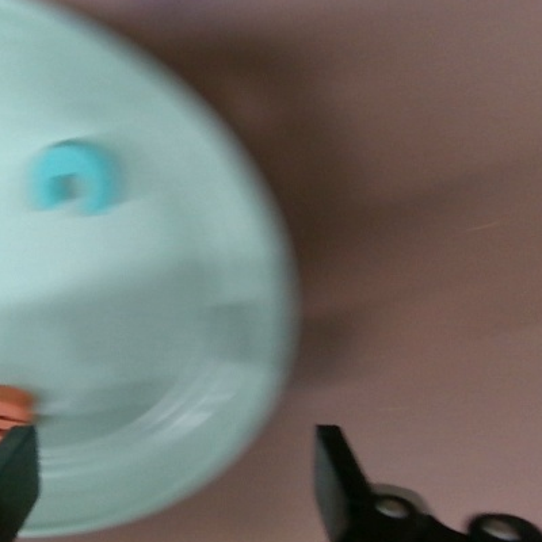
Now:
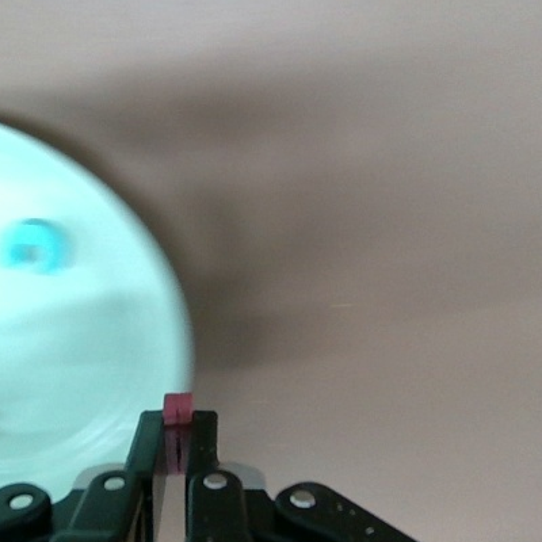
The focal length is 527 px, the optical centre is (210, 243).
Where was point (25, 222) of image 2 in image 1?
[56, 145]
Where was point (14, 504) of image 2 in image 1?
on the gripper
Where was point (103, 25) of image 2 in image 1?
out of view
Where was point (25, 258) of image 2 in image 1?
[62, 194]
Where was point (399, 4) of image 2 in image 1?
out of view
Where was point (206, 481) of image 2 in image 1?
on the gripper
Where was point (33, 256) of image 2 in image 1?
[72, 191]
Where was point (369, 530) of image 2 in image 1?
on the gripper
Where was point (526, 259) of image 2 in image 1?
out of view
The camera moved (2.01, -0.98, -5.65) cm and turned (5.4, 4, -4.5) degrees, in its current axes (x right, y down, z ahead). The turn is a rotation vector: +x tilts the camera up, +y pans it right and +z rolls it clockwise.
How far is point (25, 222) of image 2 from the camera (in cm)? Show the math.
Same point in image 1: (56, 145)
Lens distortion: small
With the camera's turn undone = (56, 145) rotated by (-5.4, -4, 4.5) degrees = (24, 181)
Parallax in y = 181 - 222 = -41 px
Pixels from centre = 181 - 243 = -62 px
Depth = (focal length * move down - pixels from centre * move ahead) / parallax = (527 * (-0.98) - (-62) * (-5.65)) / (-41) = (-516.46 - 350.3) / (-41) = -866.76 / (-41) = 21.1 cm
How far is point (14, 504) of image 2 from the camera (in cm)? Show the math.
Same point in image 1: it moves with the camera, so can't triangulate
Estimated depth ≈ 10.7 cm
